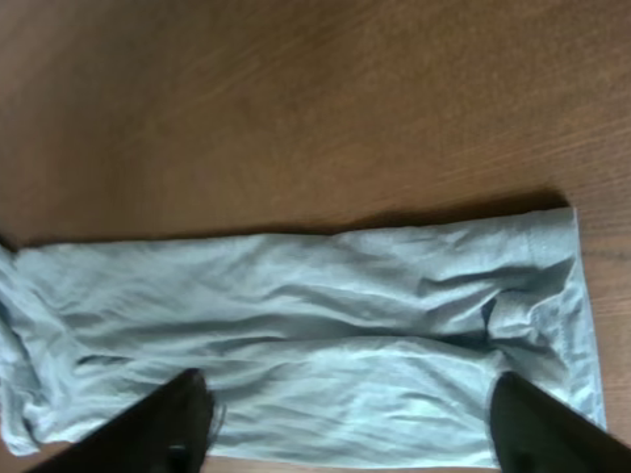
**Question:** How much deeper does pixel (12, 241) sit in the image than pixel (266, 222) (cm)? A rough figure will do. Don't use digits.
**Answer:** seventeen centimetres

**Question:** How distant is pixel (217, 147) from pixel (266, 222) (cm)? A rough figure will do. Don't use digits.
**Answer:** seven centimetres

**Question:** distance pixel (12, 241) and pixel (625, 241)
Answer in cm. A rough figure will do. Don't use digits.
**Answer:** fifty-six centimetres

